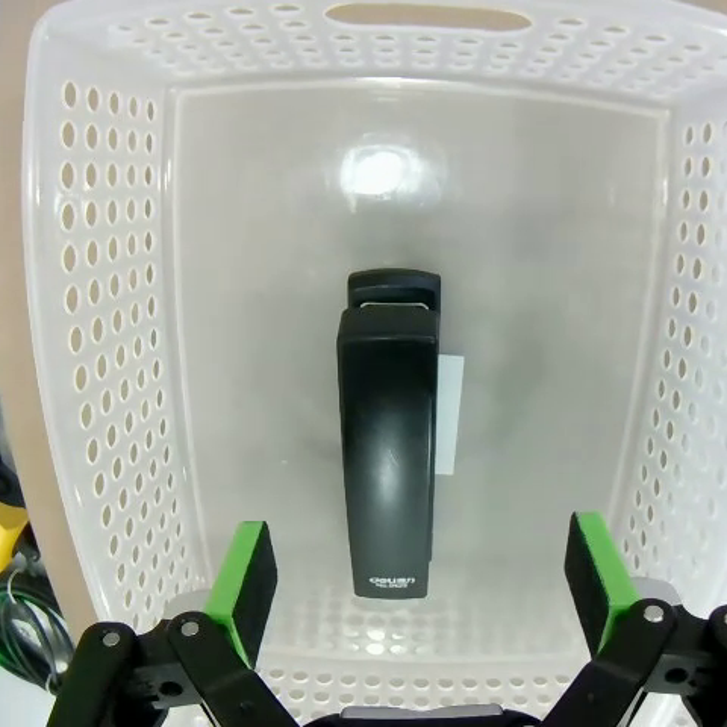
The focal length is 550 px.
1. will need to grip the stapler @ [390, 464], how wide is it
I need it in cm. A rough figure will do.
3cm.
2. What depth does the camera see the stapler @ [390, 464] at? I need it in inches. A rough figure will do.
7in.
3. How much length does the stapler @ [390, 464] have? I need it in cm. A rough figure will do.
12cm.
